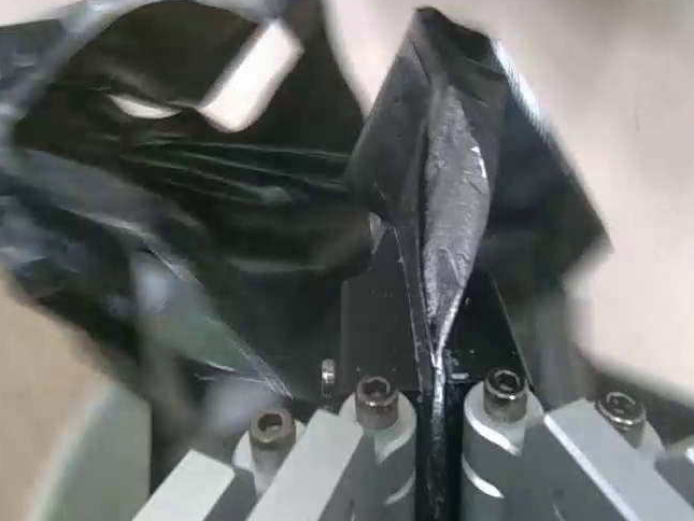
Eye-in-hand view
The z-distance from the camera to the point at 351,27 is 0.470 m.
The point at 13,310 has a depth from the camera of 0.653 m.
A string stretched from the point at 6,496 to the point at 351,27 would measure 0.462 m.
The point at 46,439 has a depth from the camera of 0.541 m.
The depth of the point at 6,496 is 0.502 m.
